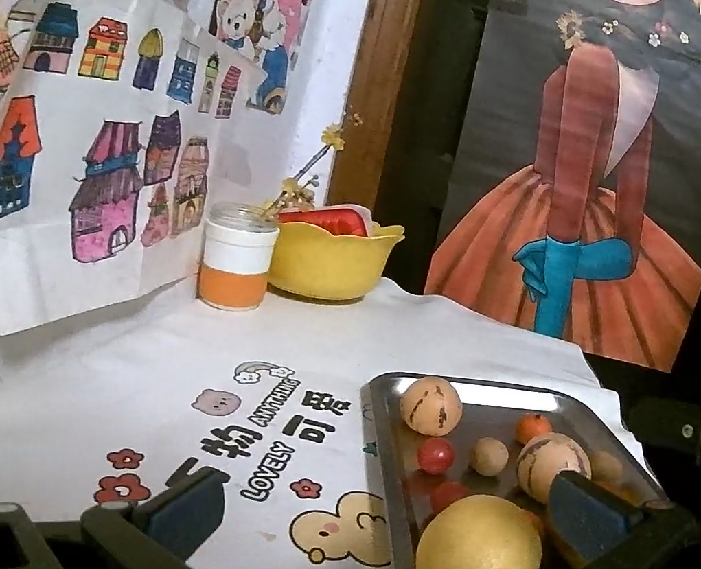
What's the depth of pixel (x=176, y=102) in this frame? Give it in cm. 42 cm
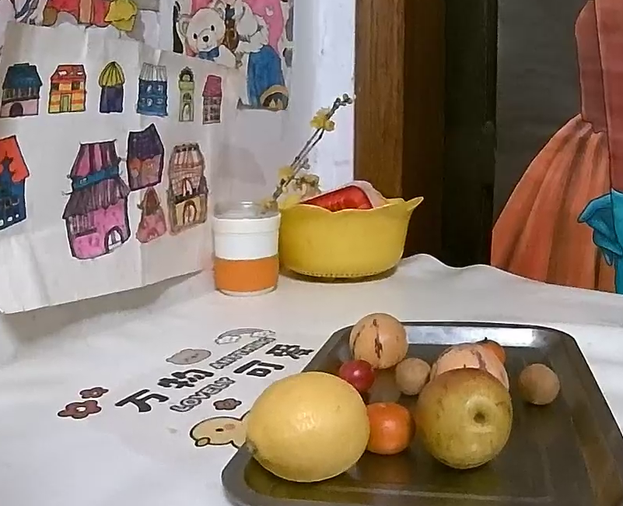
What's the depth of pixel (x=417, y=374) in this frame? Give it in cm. 38 cm
